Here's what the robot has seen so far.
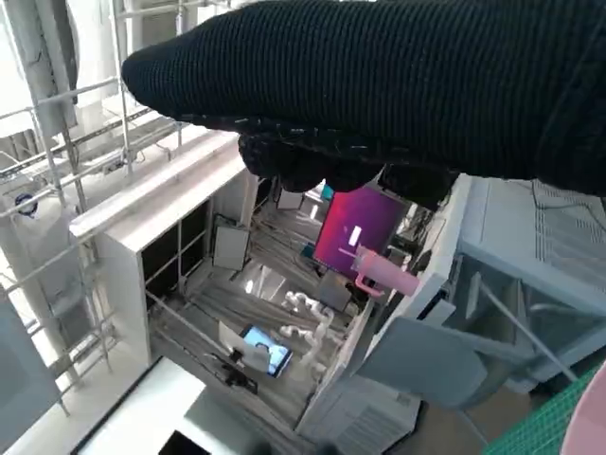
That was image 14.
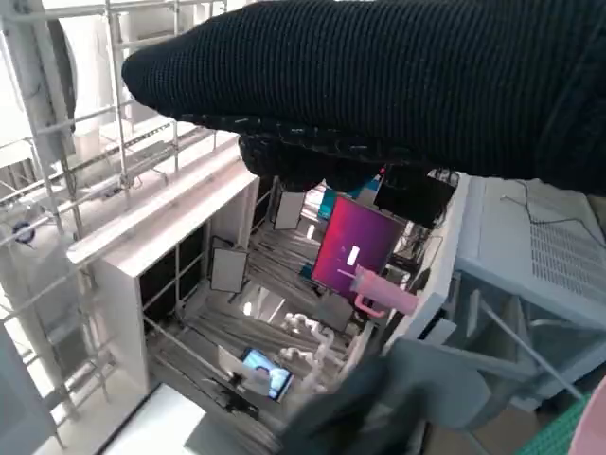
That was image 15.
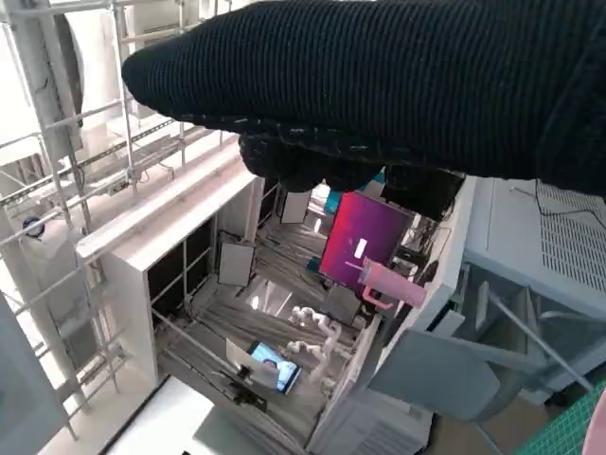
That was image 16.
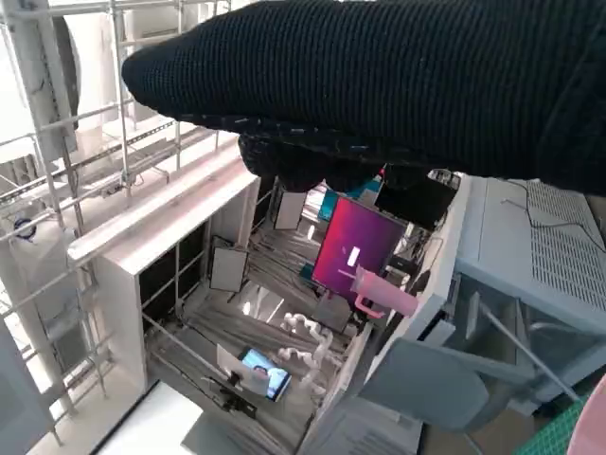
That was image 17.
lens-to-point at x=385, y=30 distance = 0.07 m.
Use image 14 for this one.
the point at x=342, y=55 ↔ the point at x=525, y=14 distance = 0.03 m.
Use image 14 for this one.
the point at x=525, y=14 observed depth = 0.06 m.
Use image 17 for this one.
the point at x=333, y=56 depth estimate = 0.07 m.
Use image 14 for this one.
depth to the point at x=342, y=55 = 0.07 m.
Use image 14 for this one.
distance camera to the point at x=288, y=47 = 0.07 m.
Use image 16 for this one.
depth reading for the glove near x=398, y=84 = 0.06 m.
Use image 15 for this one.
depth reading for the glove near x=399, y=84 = 0.07 m.
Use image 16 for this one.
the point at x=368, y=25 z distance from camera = 0.06 m.
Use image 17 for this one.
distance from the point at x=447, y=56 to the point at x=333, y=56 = 0.02 m.
